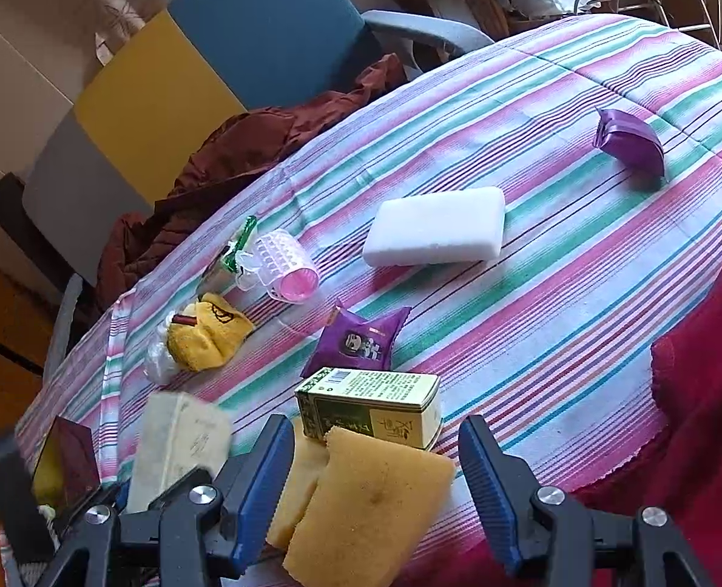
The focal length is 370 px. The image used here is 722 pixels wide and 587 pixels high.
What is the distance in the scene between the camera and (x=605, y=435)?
142 millimetres

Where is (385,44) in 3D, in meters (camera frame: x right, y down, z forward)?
(0.057, -0.653, 0.814)

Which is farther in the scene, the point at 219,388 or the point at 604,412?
the point at 219,388

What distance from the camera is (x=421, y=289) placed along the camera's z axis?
0.248m

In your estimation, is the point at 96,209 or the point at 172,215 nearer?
the point at 172,215

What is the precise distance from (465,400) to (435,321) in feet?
0.186

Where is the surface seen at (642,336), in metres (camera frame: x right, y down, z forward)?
(0.150, 0.020, 0.157)

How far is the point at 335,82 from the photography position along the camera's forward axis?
845mm

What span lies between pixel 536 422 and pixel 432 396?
0.057m

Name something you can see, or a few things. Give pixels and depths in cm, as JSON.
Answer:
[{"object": "yellow plush", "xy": [207, 339], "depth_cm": 28.8}, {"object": "purple snack packet", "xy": [358, 345], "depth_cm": 21.1}, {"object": "pink hair roller", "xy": [287, 263], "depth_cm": 28.2}, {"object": "folded yellow sponge", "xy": [365, 518], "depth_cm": 13.3}, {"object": "blue chair", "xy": [261, 19], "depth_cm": 71.5}, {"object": "white foam block", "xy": [438, 233], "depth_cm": 24.0}]

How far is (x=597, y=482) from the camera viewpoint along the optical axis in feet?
0.411

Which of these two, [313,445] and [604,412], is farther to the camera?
[313,445]

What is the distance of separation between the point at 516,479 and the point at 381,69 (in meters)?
0.623

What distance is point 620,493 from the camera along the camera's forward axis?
117 mm

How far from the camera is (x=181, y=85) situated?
2.503 feet

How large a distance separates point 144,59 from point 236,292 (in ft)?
2.763

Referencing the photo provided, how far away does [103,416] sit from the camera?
1.235 ft

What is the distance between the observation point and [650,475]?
113 millimetres
